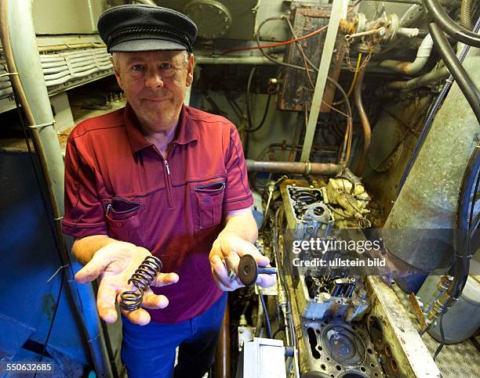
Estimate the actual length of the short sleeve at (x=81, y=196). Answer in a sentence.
I'd say 0.237 meters.
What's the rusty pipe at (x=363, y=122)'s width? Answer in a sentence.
I'd estimate 0.043 meters.
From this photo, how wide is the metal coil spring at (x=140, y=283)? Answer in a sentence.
That'd be about 0.039 meters.
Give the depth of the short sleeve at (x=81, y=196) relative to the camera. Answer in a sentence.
I'd say 0.700 meters.
